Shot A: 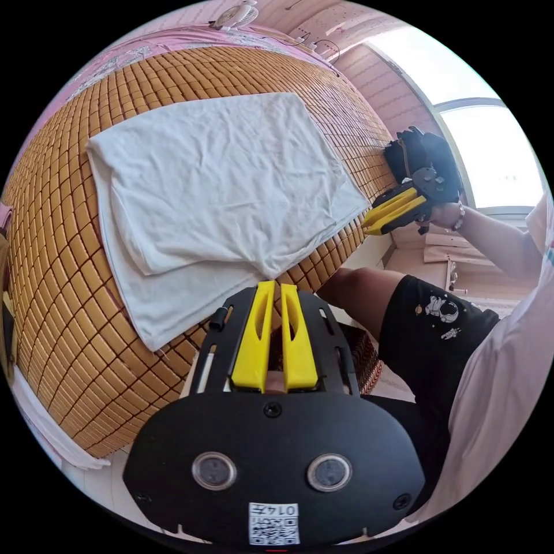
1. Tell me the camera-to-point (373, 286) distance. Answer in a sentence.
Along the camera's viewing axis, point (373, 286) is 35.1 cm out.
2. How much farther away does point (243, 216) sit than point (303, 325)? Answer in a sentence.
Relative to the camera, point (243, 216) is deeper than point (303, 325) by 11.2 cm.
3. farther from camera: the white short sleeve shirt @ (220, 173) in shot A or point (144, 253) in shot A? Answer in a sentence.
Between the white short sleeve shirt @ (220, 173) in shot A and point (144, 253) in shot A, the greater distance from the camera belongs to the white short sleeve shirt @ (220, 173) in shot A.
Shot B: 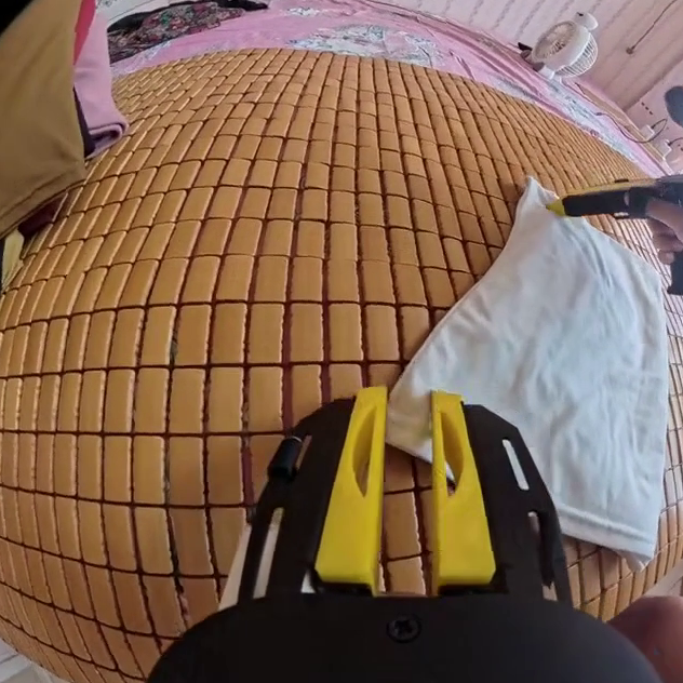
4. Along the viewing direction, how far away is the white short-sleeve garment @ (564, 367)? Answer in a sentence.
The white short-sleeve garment @ (564, 367) is at a depth of 19.8 cm.
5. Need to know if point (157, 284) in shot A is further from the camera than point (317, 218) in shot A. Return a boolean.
false
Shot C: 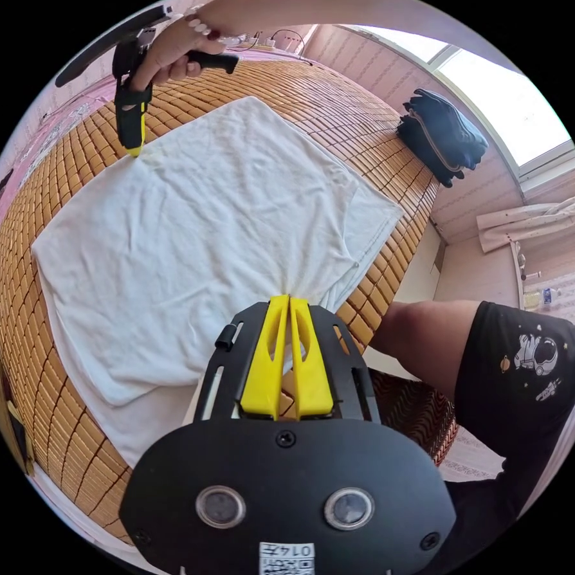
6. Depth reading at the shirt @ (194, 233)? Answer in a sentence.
The range from the camera to the shirt @ (194, 233) is 15.5 cm.
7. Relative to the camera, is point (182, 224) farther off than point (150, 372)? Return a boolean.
true
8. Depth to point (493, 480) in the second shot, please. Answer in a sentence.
In camera coordinates, point (493, 480) in the second shot has a depth of 7.0 cm.
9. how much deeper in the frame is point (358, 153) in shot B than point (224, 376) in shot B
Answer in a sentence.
Relative to the camera, point (358, 153) in shot B is deeper than point (224, 376) in shot B by 9.9 cm.
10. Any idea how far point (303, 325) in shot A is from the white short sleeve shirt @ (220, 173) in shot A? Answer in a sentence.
From point (303, 325) in shot A to the white short sleeve shirt @ (220, 173) in shot A it is 21.0 cm.
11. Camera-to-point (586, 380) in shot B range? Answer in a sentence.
Along the camera's viewing axis, point (586, 380) in shot B is 19.7 cm out.
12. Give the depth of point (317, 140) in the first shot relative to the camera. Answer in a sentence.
The camera sees point (317, 140) in the first shot at a depth of 25.6 cm.
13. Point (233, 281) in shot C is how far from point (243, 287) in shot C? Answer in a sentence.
The estimated distance from point (233, 281) in shot C to point (243, 287) in shot C is 1.1 cm.
